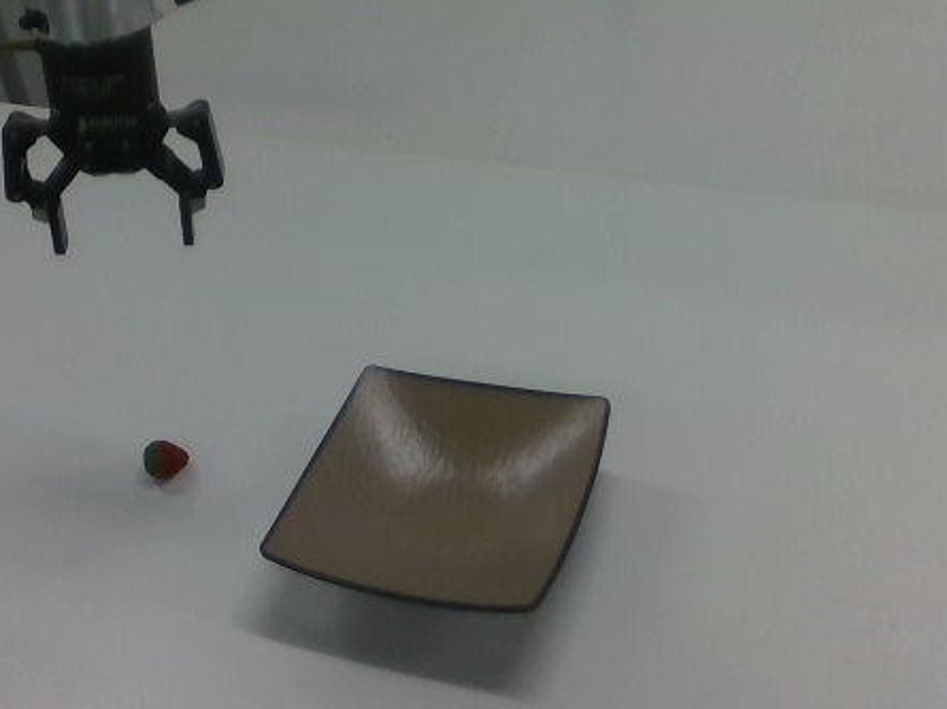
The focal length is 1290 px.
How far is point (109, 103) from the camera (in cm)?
85.6
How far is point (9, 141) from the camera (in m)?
0.890
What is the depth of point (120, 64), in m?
0.849
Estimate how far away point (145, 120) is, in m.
0.889
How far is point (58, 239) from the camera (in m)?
0.926
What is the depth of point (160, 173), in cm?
90.1
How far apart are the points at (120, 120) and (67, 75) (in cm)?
5.5
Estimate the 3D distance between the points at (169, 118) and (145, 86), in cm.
3.4
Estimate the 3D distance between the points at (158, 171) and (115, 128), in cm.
4.1
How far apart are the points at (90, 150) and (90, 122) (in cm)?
1.9
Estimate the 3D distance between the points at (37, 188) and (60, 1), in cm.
15.8
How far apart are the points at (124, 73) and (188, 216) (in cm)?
12.2
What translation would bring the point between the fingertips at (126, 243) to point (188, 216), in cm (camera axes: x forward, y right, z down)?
-2.0, 4.8, -2.0
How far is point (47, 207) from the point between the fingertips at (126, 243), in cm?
6.4
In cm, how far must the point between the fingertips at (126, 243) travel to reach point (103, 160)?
7.3
